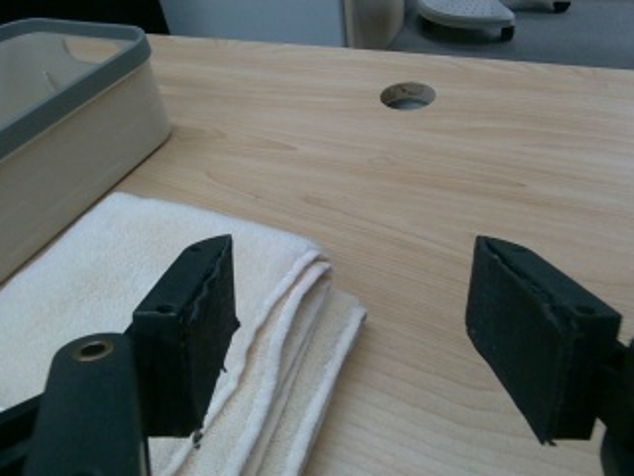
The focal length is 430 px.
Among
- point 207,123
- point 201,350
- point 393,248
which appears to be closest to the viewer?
point 201,350

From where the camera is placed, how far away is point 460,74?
40.5 centimetres

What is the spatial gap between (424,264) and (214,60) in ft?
1.246

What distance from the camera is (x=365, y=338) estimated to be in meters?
0.227

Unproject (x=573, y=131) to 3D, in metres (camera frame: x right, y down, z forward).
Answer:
(0.194, -0.080, 0.324)

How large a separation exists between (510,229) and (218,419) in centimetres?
20.1

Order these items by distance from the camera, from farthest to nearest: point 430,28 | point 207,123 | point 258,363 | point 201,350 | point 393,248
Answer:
point 430,28 → point 207,123 → point 393,248 → point 258,363 → point 201,350

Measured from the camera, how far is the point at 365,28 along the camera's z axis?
1.539 m

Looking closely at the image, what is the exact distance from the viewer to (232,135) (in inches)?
15.02

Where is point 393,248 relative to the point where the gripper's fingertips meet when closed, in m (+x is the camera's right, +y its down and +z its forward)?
(0.039, 0.000, 0.155)

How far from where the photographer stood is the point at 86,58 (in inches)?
15.97

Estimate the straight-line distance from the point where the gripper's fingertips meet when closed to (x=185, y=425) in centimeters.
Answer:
5.6

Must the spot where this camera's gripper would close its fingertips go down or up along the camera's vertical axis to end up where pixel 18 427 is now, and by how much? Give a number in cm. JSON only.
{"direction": "down", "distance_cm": 2.0}

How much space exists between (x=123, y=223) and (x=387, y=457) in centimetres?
17.3

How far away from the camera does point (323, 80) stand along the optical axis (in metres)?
0.432

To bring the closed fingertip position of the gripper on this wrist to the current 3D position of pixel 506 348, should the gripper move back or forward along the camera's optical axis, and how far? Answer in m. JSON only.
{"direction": "back", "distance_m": 0.027}

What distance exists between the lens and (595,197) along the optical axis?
275 millimetres

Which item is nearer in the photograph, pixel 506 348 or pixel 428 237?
pixel 506 348

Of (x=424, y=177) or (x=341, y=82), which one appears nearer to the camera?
(x=424, y=177)

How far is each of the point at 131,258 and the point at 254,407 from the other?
0.098 m

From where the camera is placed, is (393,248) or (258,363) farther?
(393,248)

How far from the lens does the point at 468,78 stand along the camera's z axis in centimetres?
39.7

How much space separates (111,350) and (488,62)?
1.447 feet

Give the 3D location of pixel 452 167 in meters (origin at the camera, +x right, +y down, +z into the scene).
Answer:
(0.099, -0.051, 0.313)

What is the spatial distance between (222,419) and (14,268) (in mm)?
217

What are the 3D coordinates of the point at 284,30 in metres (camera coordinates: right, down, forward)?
(-0.115, -0.729, 1.509)

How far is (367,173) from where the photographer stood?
1.053ft
